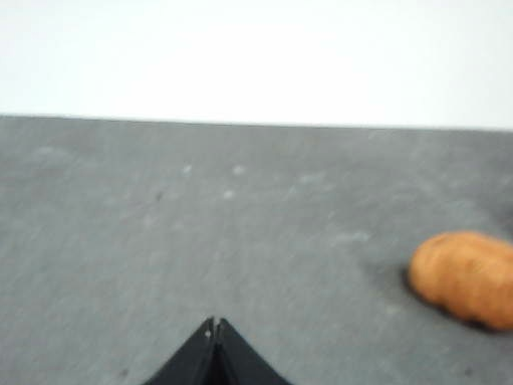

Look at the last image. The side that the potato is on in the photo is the right.
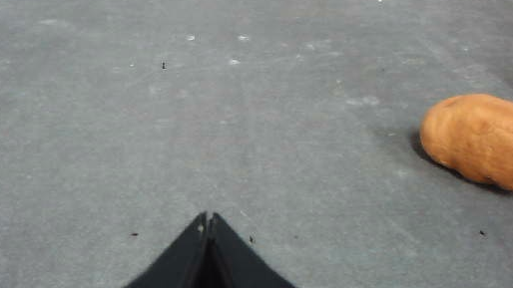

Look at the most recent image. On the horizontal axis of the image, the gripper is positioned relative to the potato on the left.
